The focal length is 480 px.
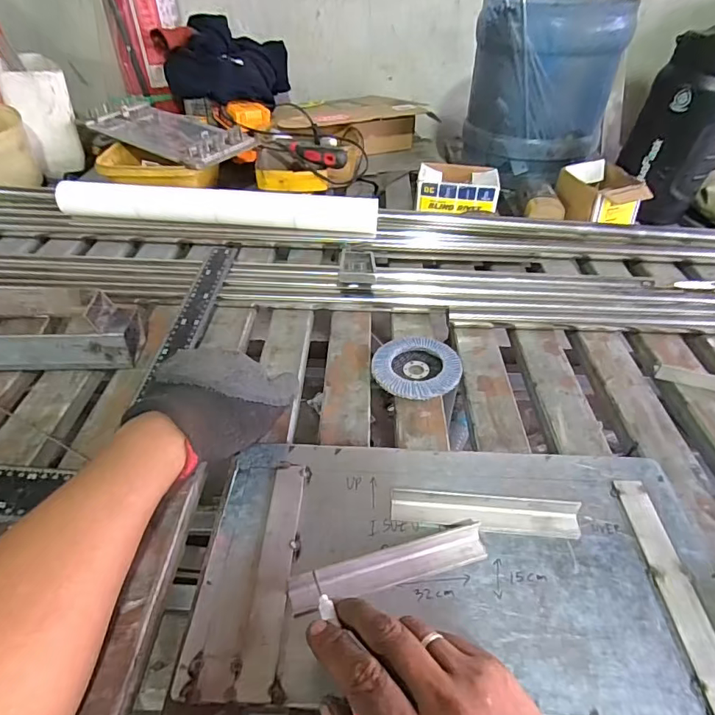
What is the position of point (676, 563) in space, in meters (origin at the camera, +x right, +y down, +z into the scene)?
(0.242, 0.156, 0.360)

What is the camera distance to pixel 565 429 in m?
0.47

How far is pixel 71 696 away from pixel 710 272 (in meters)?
0.86

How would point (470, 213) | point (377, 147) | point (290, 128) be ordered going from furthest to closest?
point (377, 147)
point (290, 128)
point (470, 213)

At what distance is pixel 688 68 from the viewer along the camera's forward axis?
0.69 metres

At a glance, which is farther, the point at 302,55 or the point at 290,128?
the point at 302,55

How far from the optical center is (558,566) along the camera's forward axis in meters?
0.36

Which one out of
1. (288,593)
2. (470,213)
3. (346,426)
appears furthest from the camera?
(470,213)

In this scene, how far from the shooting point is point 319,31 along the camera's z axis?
1.08 meters

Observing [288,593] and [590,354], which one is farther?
[590,354]

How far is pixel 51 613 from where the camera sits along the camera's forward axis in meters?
0.27

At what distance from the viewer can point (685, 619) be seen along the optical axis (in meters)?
0.33

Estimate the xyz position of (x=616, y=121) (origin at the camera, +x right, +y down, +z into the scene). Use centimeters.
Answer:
(49.1, -44.6, 90.0)

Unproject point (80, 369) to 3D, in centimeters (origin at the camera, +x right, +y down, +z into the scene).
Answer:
(-30.0, 1.3, 51.5)

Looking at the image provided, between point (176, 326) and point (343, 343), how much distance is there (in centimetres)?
19.3

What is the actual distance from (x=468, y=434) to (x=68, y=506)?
0.33 metres

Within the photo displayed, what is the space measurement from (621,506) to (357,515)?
0.726ft

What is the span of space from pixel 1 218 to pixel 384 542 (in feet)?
2.55

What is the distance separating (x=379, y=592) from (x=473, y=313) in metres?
0.37

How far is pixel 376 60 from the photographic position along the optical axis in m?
1.14

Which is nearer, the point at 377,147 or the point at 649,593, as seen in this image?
the point at 649,593

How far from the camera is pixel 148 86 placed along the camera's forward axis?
95.0 cm

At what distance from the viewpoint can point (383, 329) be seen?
1.935ft
